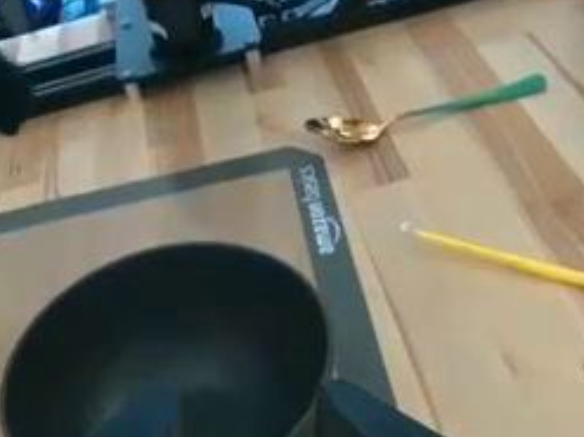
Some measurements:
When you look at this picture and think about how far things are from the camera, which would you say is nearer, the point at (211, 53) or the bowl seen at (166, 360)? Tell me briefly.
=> The bowl seen at (166, 360) is the nearer one.
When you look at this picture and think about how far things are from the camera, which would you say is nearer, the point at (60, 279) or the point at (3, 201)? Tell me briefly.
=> The point at (60, 279) is the nearer one.
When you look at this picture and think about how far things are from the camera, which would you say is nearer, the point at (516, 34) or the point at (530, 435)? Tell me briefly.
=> The point at (530, 435) is the nearer one.
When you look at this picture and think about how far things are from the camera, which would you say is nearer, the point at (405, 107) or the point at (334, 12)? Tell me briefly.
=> The point at (405, 107) is the nearer one.
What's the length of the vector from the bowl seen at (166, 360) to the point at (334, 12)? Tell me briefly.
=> That's roughly 39.6cm.
